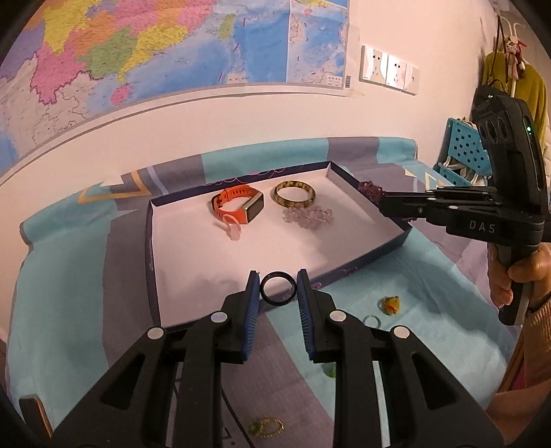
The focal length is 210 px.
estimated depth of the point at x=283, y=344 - 15.8 centimeters
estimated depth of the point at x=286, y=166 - 39.1 centimeters
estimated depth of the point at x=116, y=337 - 13.7 centimeters
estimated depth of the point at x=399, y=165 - 43.4 centimeters
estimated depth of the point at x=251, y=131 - 34.6 centimeters
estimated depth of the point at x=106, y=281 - 18.0 centimeters
